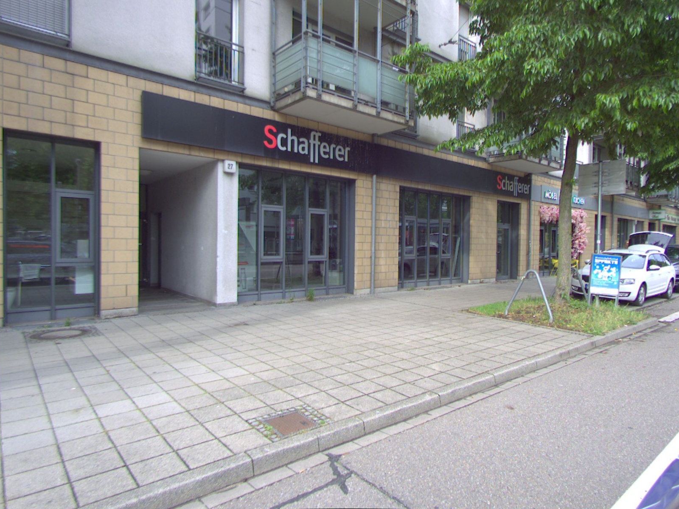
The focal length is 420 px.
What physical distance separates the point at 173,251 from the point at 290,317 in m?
4.79

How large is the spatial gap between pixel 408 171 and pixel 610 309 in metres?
6.21

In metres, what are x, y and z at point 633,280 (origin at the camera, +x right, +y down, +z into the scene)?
(7.87, 0.67, 11.05)

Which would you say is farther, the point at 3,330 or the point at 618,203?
the point at 618,203

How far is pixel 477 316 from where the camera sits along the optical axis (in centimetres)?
812

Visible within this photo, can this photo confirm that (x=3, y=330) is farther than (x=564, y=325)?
No

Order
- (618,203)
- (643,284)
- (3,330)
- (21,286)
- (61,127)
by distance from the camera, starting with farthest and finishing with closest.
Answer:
(618,203) → (643,284) → (21,286) → (61,127) → (3,330)

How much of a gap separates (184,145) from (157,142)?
0.49 meters

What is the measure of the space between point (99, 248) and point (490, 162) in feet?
41.1

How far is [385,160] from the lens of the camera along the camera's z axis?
37.3ft

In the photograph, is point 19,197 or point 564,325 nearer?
point 564,325

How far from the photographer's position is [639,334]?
749 centimetres

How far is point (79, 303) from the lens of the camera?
7582mm

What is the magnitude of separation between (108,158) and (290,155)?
365 centimetres

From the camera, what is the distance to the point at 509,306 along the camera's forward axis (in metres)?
8.67

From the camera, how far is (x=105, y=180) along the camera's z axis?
7405mm

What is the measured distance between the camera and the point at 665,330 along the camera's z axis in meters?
7.80

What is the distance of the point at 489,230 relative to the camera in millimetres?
15045

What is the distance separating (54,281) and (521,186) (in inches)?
595

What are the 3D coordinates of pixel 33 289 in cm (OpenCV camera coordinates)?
(-622, 67, 877)

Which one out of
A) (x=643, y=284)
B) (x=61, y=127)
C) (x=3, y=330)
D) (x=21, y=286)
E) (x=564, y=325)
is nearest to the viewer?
(x=3, y=330)

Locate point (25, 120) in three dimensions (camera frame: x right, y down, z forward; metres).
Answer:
(-4.90, -2.02, 6.70)

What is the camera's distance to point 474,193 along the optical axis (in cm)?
1440
